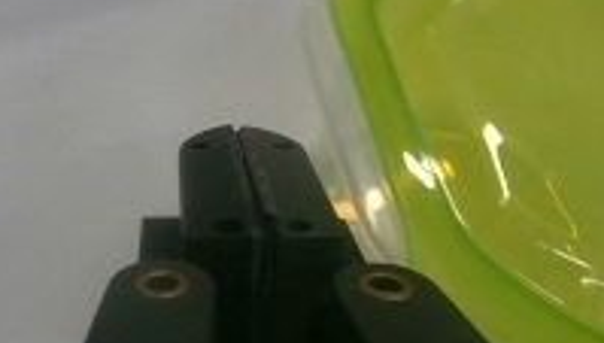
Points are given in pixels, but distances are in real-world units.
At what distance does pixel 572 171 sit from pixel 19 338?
0.143 metres

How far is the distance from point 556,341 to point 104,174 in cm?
10.3

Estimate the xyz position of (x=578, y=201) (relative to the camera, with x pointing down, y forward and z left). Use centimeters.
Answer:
(0.8, 18.1, -6.9)

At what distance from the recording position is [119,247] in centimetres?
14.0

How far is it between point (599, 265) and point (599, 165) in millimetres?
31

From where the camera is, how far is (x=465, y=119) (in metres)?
0.180

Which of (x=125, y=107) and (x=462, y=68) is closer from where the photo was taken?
(x=125, y=107)

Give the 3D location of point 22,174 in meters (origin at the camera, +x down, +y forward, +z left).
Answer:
(0.001, 0.140, 0.063)

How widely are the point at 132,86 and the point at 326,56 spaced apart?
0.169 feet

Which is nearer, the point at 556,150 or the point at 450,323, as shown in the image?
the point at 450,323

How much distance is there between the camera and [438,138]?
0.173 m

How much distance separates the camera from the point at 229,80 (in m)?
0.172

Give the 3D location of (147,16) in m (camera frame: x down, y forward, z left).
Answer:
(-0.042, 0.174, 0.042)

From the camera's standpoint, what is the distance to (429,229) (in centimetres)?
15.2

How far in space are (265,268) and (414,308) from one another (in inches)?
0.77

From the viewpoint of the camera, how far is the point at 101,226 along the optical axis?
0.462 ft

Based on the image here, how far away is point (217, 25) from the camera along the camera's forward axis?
180 millimetres

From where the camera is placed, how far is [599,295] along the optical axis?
0.541 feet

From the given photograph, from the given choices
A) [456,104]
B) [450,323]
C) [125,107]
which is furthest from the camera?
[456,104]

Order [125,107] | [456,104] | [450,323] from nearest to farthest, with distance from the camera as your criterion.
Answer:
[450,323] < [125,107] < [456,104]

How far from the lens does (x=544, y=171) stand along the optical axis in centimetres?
18.1

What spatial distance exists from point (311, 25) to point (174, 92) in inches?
1.87
